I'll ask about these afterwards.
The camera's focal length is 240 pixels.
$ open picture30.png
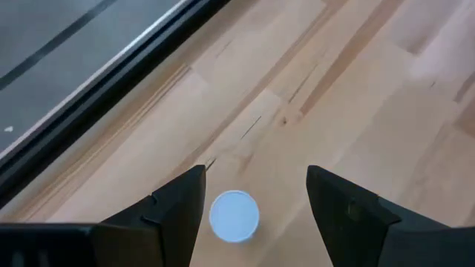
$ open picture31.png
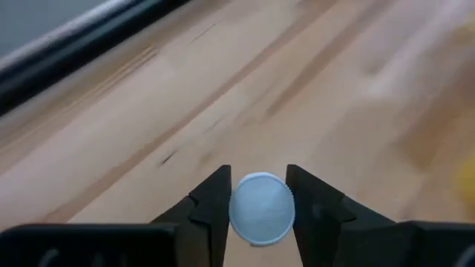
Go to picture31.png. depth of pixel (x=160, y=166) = 7.3 inches
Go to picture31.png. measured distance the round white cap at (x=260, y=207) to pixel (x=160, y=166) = 4.6 inches
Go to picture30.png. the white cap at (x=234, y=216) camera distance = 4.9 inches
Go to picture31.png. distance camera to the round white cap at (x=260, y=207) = 3.6 inches
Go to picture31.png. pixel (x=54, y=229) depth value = 1.4 inches
